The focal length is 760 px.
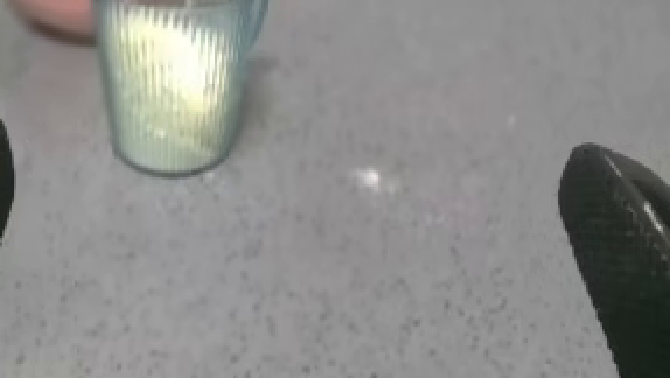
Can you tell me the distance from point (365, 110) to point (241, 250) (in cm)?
14.7

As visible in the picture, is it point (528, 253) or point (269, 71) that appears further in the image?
point (269, 71)

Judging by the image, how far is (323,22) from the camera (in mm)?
560

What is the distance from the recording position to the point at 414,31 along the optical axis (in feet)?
1.858

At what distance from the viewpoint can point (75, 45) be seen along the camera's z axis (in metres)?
0.498

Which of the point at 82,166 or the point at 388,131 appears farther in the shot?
the point at 388,131

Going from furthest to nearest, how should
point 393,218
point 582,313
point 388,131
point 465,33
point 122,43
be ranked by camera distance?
1. point 465,33
2. point 388,131
3. point 393,218
4. point 582,313
5. point 122,43

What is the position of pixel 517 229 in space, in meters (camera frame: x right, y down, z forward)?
(0.095, 0.022, 0.422)

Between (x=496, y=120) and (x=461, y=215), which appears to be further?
(x=496, y=120)

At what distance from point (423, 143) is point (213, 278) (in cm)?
16.7

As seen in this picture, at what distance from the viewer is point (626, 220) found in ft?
0.359

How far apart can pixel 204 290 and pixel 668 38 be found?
0.426m

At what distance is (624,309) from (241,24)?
289 mm

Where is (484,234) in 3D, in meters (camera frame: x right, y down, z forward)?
(0.077, 0.024, 0.415)

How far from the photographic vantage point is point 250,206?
0.405 metres

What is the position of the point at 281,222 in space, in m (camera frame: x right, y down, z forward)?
(-0.029, 0.018, 0.399)

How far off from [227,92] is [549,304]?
191mm

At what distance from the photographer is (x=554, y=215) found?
0.434 m

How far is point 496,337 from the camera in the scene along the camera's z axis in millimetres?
364

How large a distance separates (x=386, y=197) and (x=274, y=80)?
12.3cm

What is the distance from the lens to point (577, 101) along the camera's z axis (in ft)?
1.713

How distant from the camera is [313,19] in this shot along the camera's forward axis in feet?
1.842

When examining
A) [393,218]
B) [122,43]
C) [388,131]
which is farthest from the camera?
[388,131]
